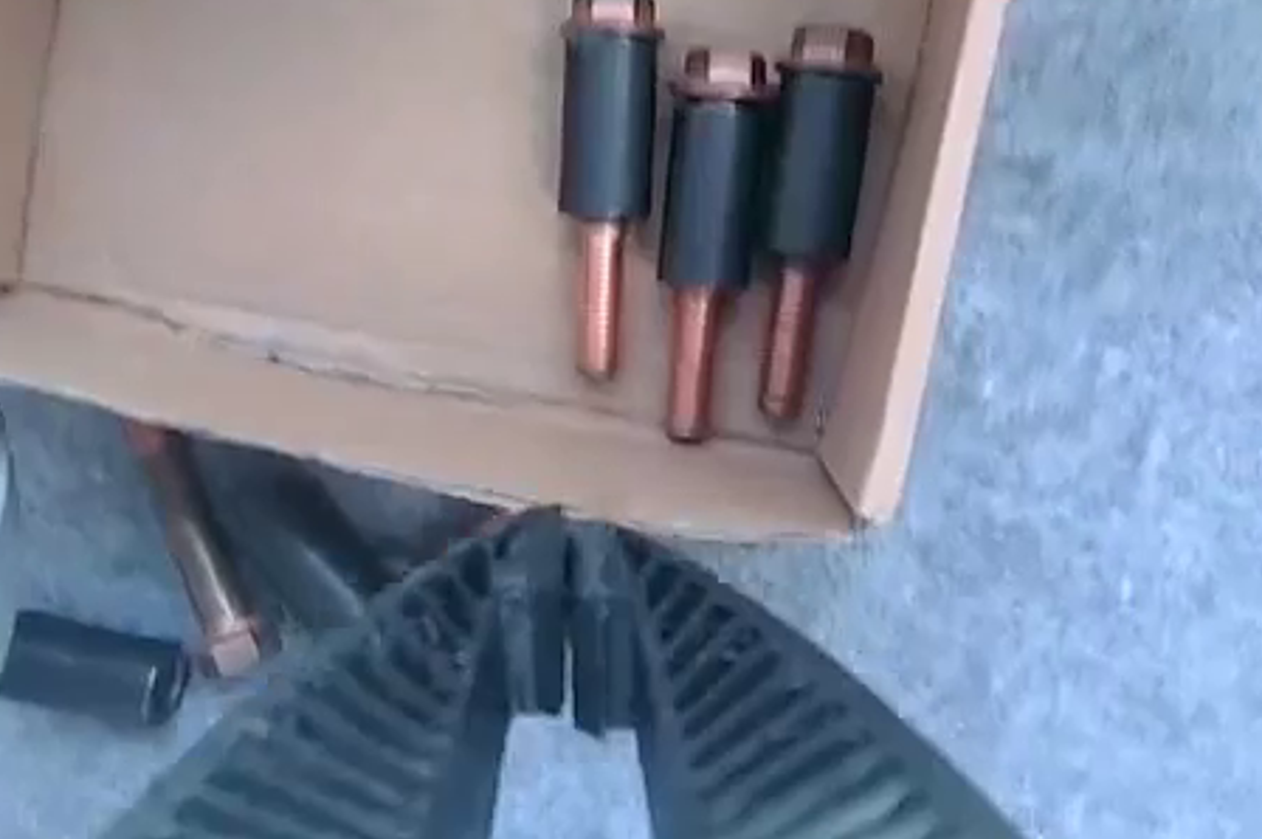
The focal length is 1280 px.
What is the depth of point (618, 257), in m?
0.246
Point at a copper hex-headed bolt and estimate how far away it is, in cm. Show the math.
Pixel: (609, 60)
Edges: (559, 183), (649, 186)
Apparent span = √((649 - 559)² + (186 - 183)²) = 90 px
Physical span ≈ 1.7 cm
Distance = focal length × physical span / apparent span = 1280 × 1.7 / 90 = 24.2 cm
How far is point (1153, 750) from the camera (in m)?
0.248
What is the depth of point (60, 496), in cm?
27.2
